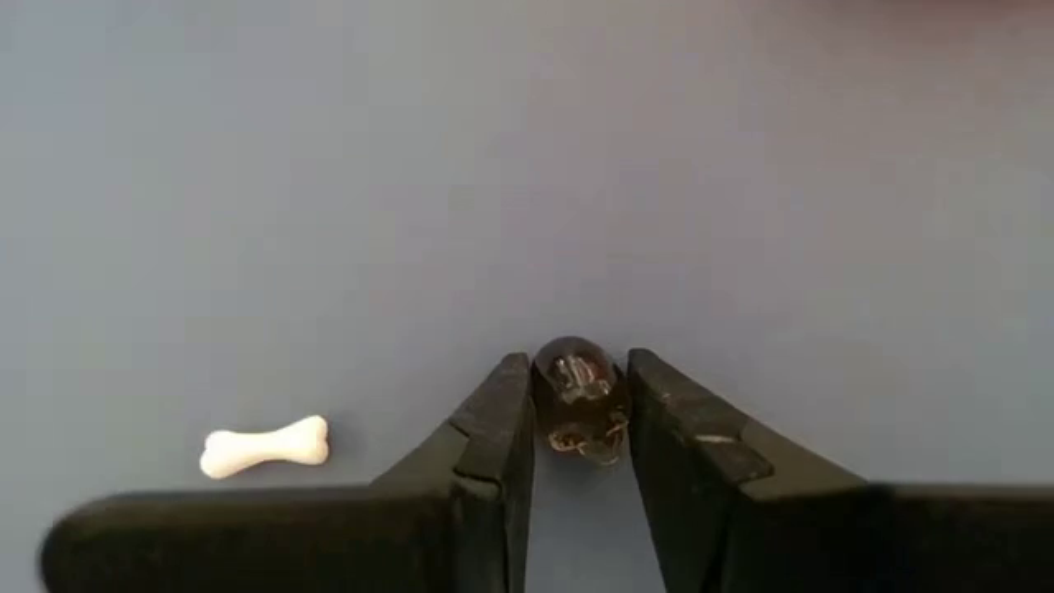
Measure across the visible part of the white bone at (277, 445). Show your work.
Physical size ≈ 2.4 cm
Edge pixels: (202, 457), (325, 438)
Size in pixels = √((325 − 202)² + (457 − 438)²) = 124 px
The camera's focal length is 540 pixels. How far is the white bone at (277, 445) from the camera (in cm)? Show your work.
Depth = focal length × physical size / size in pixels = 540 × 2.4 / 124 = 10.5 cm
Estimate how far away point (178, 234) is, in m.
0.114
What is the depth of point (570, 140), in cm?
11.3
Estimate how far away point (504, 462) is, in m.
0.066
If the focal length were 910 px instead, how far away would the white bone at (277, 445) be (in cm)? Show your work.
Depth = focal length × physical size / size in pixels = 910 × 2.4 / 124 = 17.6 cm
